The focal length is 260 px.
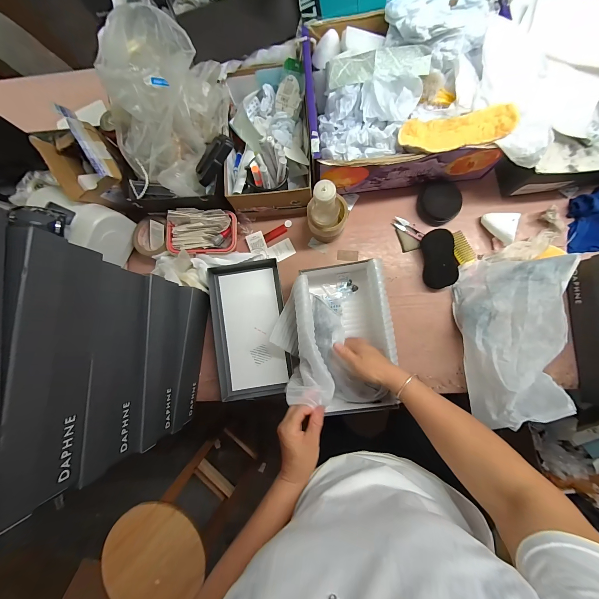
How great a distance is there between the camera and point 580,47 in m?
0.546

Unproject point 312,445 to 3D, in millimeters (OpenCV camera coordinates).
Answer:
(20, 226, 406)

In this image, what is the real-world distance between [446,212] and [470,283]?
0.168 metres

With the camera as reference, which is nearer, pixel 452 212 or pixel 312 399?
pixel 312 399

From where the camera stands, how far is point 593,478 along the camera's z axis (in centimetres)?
75.1

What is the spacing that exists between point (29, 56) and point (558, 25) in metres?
1.895

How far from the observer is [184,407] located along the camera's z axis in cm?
56.4

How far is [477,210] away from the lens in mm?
619

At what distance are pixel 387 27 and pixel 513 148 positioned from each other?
0.352 metres

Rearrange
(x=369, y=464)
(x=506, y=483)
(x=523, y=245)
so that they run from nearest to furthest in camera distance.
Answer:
(x=506, y=483)
(x=369, y=464)
(x=523, y=245)

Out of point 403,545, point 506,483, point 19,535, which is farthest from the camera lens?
point 19,535

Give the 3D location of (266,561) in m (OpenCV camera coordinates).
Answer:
(-0.032, 0.250, 0.250)

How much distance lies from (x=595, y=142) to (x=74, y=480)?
1153 mm

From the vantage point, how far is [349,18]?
21.39 inches

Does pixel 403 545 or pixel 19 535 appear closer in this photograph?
pixel 403 545

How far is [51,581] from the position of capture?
1274mm

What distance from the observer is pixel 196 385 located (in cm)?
61.5

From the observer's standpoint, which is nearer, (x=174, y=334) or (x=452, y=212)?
(x=174, y=334)

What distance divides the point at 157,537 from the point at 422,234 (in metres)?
1.007

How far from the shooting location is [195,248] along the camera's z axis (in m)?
0.608

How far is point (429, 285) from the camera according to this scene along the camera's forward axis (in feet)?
1.998

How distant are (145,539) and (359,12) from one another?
1317 millimetres

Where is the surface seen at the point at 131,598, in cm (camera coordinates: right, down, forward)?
(-42.3, 75.5, 66.2)
